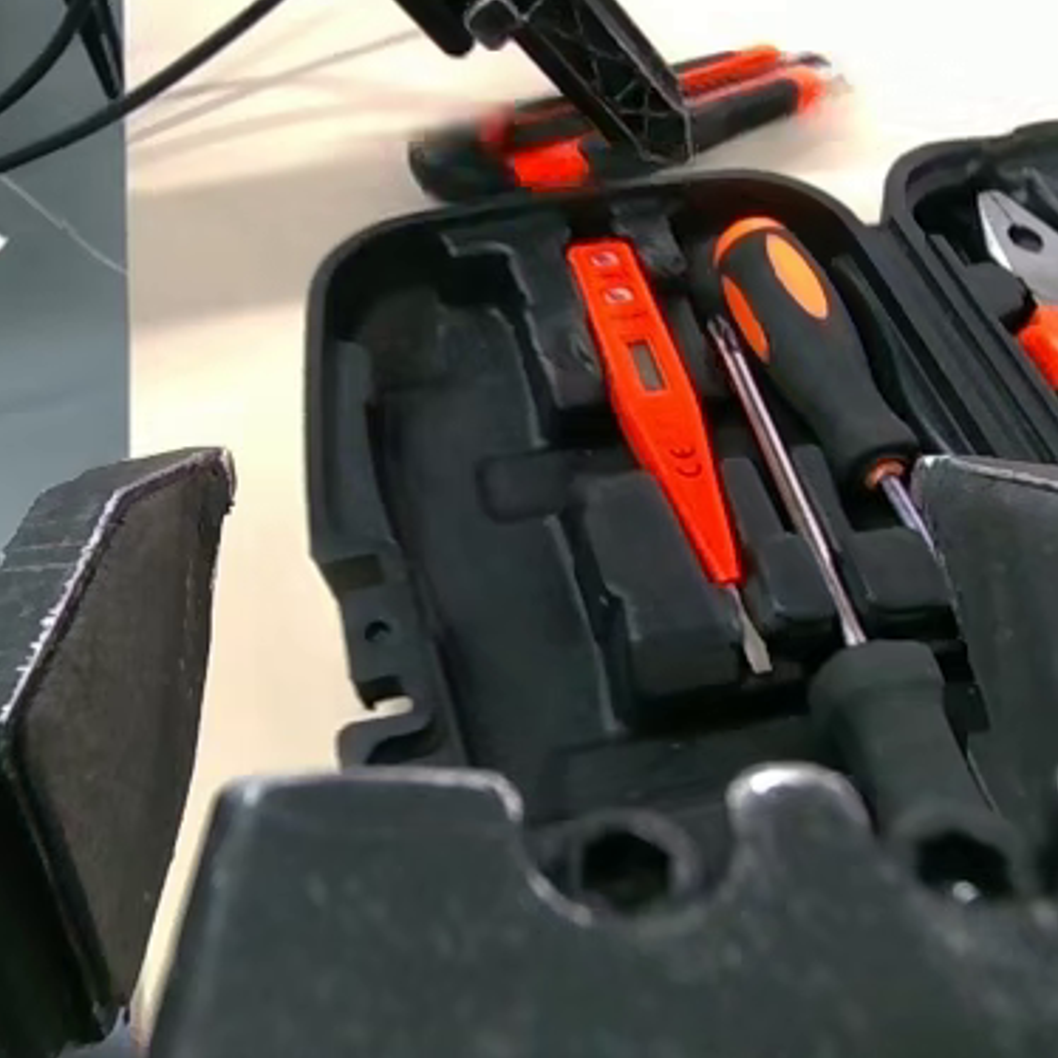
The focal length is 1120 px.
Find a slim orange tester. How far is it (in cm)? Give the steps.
Location: (643, 386)
Edges: (644, 466), (712, 446)
Size in the image = √((712 - 644)² + (466 - 446)²) = 71 px
True size ≈ 1.6 cm
Depth = focal length × true size / size in the image = 1120 × 1.6 / 71 = 25.2 cm
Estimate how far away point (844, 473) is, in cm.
24.0
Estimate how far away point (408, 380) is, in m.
0.278
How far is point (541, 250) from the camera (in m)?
0.287
